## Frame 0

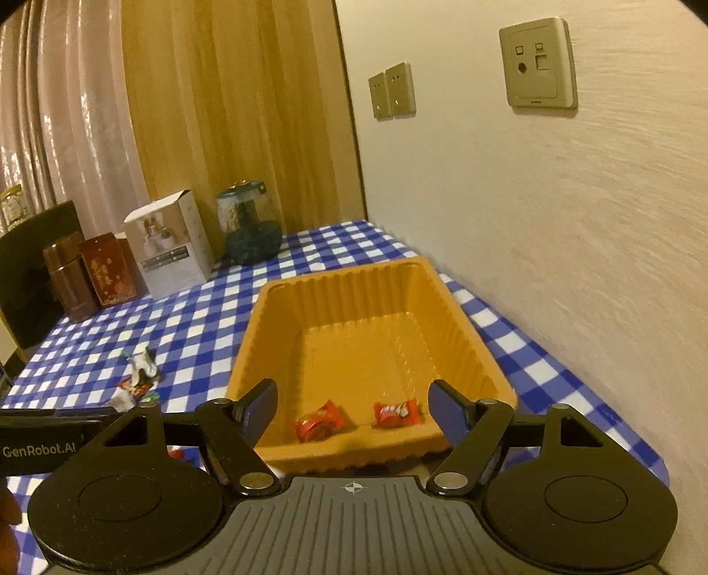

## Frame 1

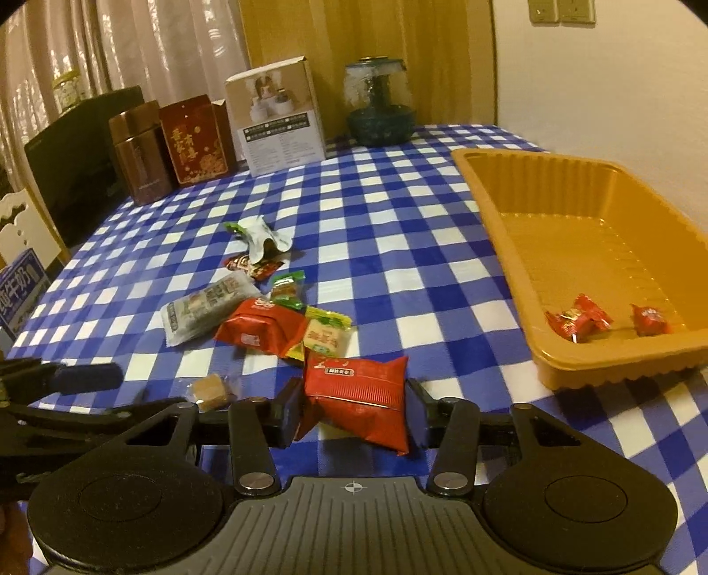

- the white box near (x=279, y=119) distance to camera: 46.2cm
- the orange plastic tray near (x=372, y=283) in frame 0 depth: 41.4cm
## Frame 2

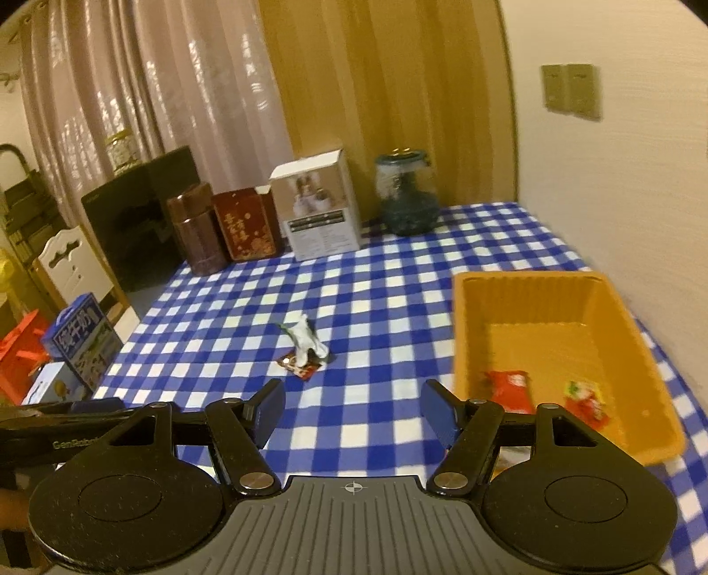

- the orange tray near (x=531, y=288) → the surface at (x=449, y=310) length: 12.2cm
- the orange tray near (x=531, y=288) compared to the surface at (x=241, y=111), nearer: The orange tray near (x=531, y=288)
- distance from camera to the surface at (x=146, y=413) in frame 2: 7.5cm
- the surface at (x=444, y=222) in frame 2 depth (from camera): 67.2cm
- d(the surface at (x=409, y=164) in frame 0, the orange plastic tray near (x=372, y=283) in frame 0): 24.4cm
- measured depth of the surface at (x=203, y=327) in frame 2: 53.0cm
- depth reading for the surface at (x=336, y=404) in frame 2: 35.8cm
